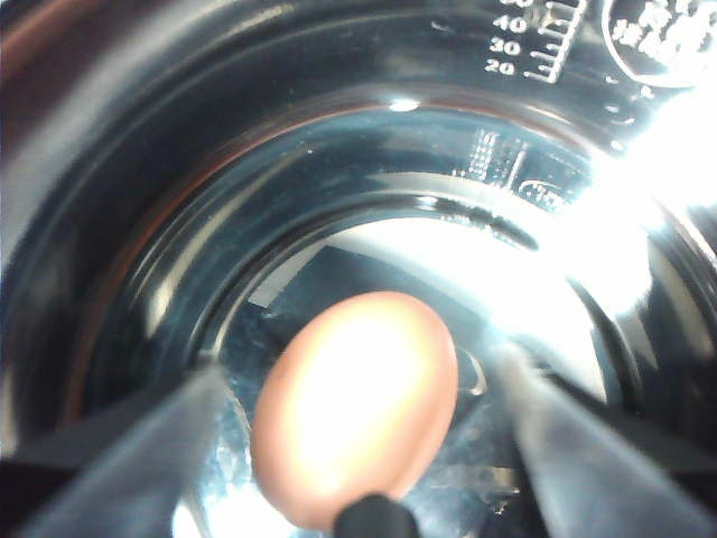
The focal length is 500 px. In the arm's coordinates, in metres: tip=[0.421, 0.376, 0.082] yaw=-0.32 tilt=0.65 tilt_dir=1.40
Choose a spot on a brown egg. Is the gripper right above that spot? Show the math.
Brown egg: pixel (356, 404)
Where the gripper would land: (367, 365)
Offset right in the image ~ 0.001 m
Offset up in the image ~ -0.010 m
Image right, in the arm's axes = (cos(yaw), sin(yaw)) = (cos(-0.32), sin(-0.32)) = (0.949, -0.315)
Image up, in the arm's axes = (-sin(yaw), cos(yaw)) = (0.315, 0.949)
Move = offset right * image right + offset up * image up = 0.001 * (0.949, -0.315) + (-0.010) * (0.315, 0.949) = (-0.002, -0.010) m
Target = tip + move = (0.421, 0.376) + (-0.002, -0.010) = (0.419, 0.366) m
Length of the move = sqrt((-0.002)**2 + (-0.010)**2) = 0.010 m
Lined up (within 0.02 m)? 0.010 < 0.02, so yes
